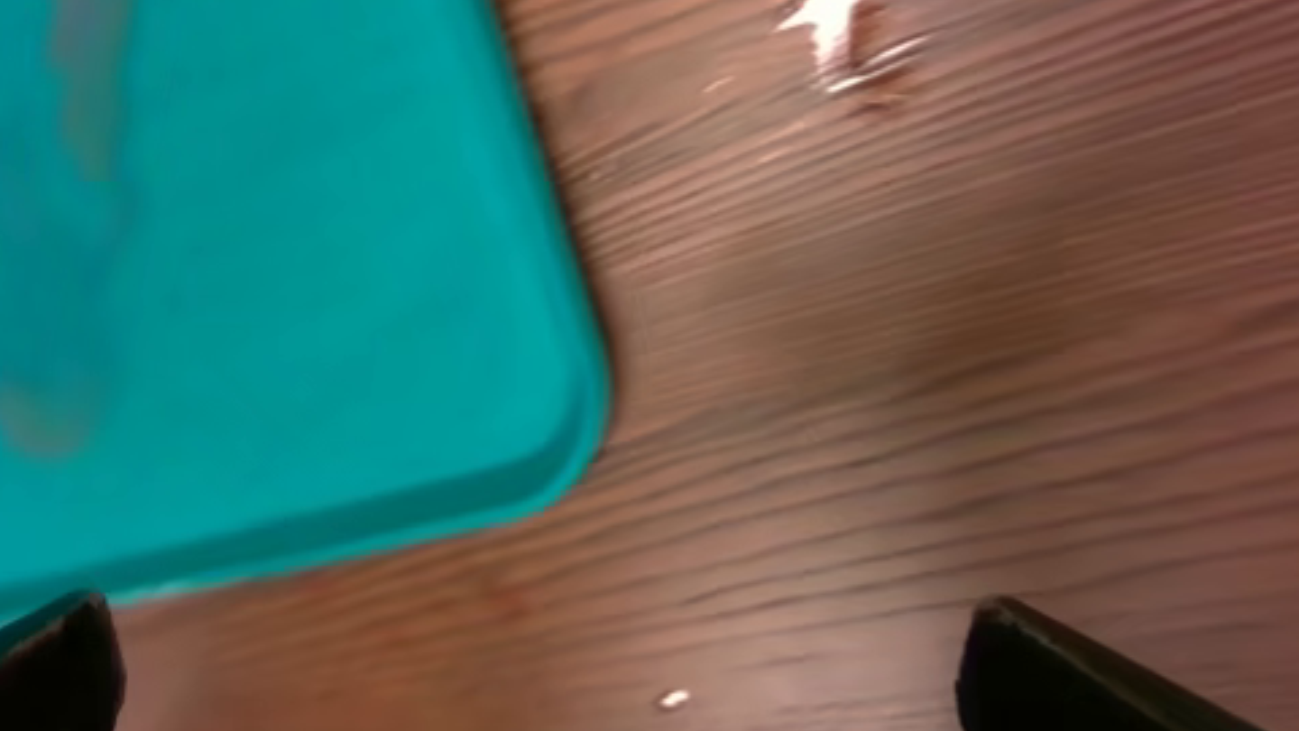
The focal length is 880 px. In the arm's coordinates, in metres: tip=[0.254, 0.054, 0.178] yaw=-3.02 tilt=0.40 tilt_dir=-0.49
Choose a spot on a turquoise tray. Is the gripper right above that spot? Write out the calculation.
Turquoise tray: pixel (125, 223)
Spot straight below the gripper: (738, 321)
Offset right in the image ≈ -0.233 m
Offset up in the image ≈ 0.021 m
Image right, in the arm's axes = (cos(yaw), sin(yaw)) = (cos(-3.02), sin(-3.02)) = (-0.993, -0.121)
Image up, in the arm's axes = (-sin(yaw), cos(yaw)) = (0.121, -0.993)
Move = offset right · image right + offset up · image up = -0.233 · (-0.993, -0.121) + 0.021 · (0.121, -0.993) = (0.234, 0.007) m
Goal = tip + move = (0.254, 0.054) + (0.234, 0.007) = (0.488, 0.061) m
Distance to move = √(0.234² + 0.007²) = 0.234 m
Lined up (within 0.02 m)? 0.234 ≥ 0.02, so no
